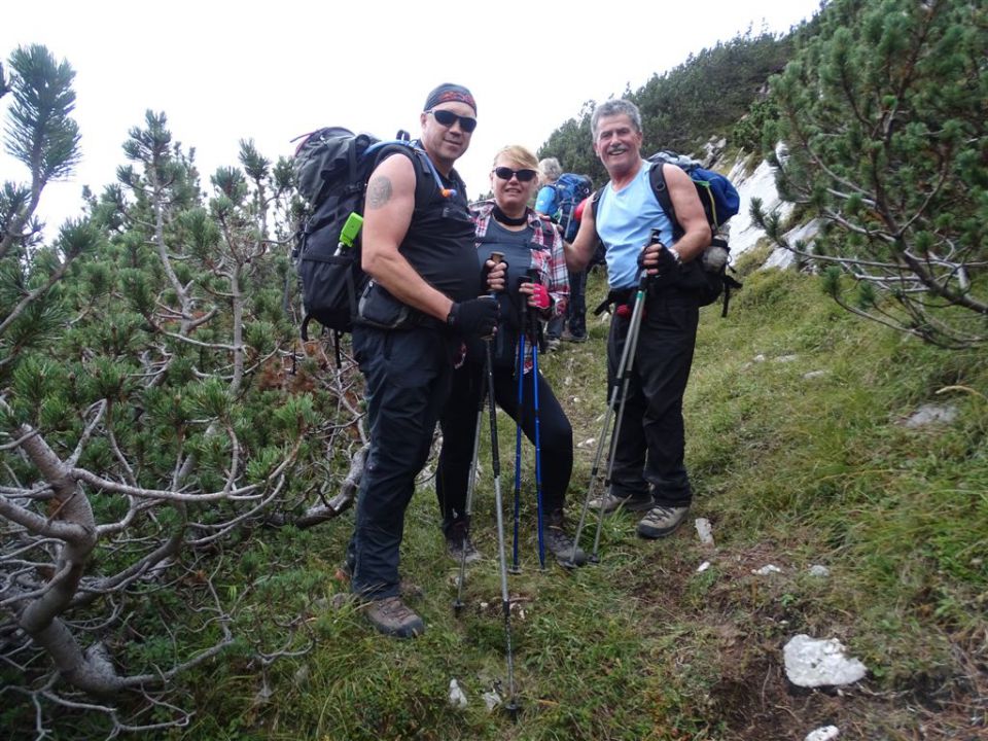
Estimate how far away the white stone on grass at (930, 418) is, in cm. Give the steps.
Edges: (905, 420), (956, 411)
Real size ≈ 33.3 cm
Size in the image = √((956 − 905)² + (420 − 411)²) = 52 px
Focal length ≈ 640 px
Depth = focal length × real size / size in the image = 640 × 33.3 / 52 = 409.8 cm
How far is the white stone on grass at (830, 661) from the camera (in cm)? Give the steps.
Edges: (784, 668), (866, 668)
Real size ≈ 38.3 cm
Size in the image = 866 − 784 = 82 px
Depth = focal length × real size / size in the image = 640 × 38.3 / 82 = 298.9 cm
